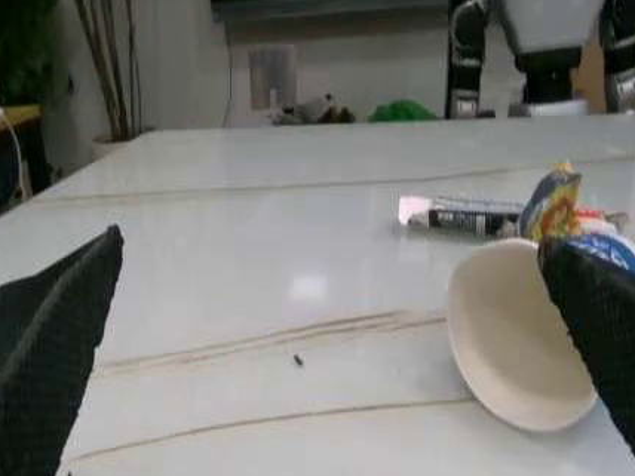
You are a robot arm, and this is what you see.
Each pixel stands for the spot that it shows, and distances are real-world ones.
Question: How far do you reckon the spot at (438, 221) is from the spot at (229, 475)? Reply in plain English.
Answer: Straight-line distance, the spot at (438, 221) to the spot at (229, 475): 29.8 cm.

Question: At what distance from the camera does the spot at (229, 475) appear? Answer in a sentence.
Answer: From the look of it, the spot at (229, 475) is 25.1 cm from the camera.

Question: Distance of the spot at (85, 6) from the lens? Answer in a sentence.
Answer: The range from the camera to the spot at (85, 6) is 239.7 cm.

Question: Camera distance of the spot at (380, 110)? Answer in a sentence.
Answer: The spot at (380, 110) sits 219.4 cm from the camera.

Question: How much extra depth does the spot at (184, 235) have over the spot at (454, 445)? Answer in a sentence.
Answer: The difference in camera distance, the spot at (184, 235) minus the spot at (454, 445), is 26.2 cm.

